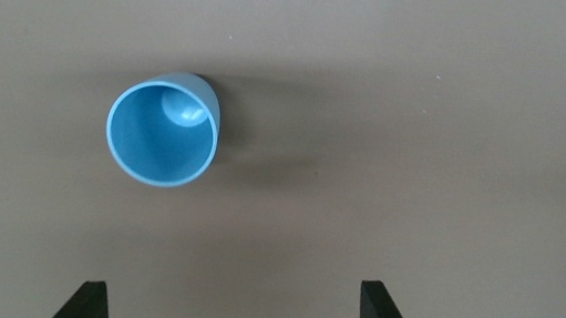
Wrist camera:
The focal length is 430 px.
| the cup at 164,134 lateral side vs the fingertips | Left. |
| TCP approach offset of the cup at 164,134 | 22.7 centimeters. |
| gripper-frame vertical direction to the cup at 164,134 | Up. |
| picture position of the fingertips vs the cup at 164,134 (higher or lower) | Lower. |
